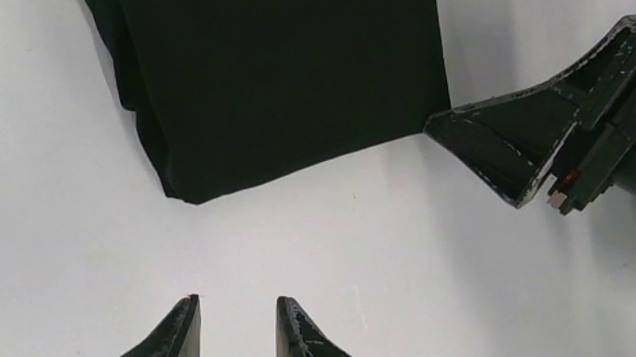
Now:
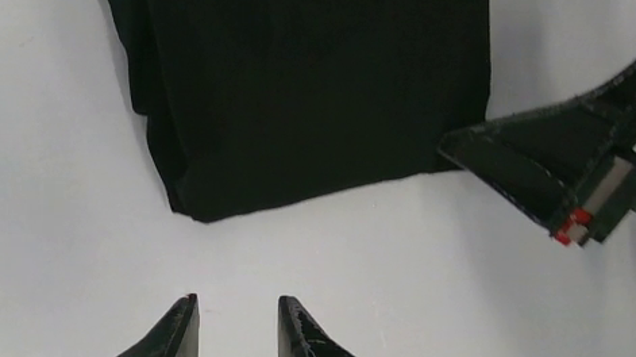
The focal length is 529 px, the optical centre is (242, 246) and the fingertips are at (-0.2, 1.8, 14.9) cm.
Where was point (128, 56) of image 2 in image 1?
[113, 57]
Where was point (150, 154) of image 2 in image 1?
[141, 146]
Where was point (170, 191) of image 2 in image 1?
[162, 177]
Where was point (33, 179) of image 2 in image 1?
[30, 171]
